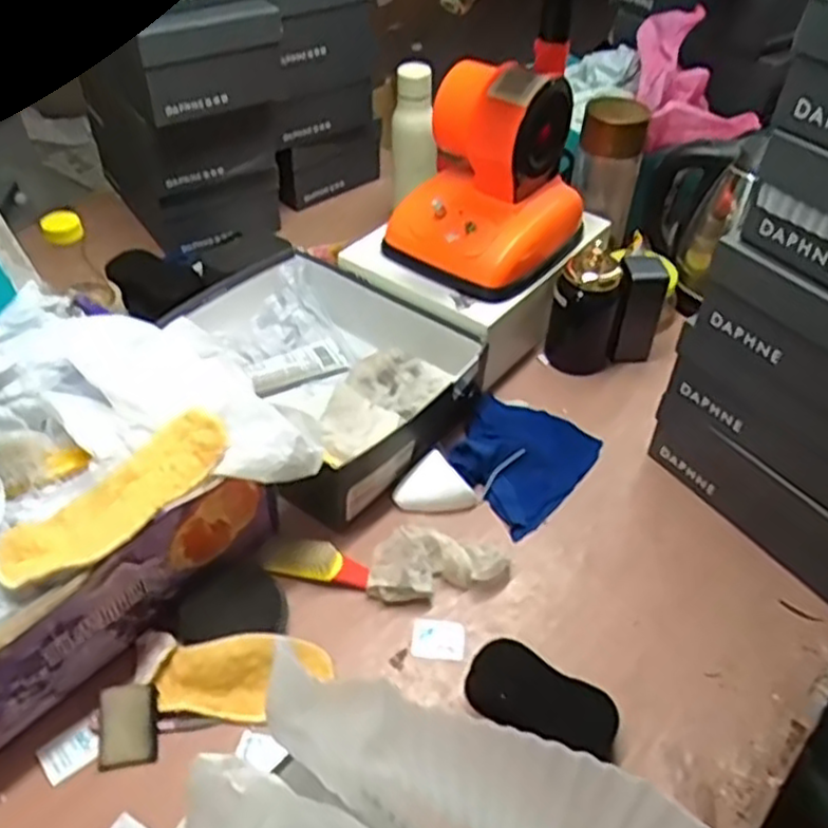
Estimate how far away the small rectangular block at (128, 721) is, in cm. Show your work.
Endpoints: (127, 683), (127, 766)
Real size: about 6.7 cm
Apparent size = 766 - 683 = 83 px
Focal length: about 790 px
Depth = focal length * real size / apparent size = 790 * 6.7 / 83 = 63.8 cm
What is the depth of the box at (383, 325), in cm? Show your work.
Endpoints: (208, 289), (390, 488)
Real size: about 30.2 cm
Apparent size = sqrt((390 - 208)^2 + (488 - 289)^2) = 270 px
Depth = focal length * real size / apparent size = 790 * 30.2 / 270 = 88.4 cm
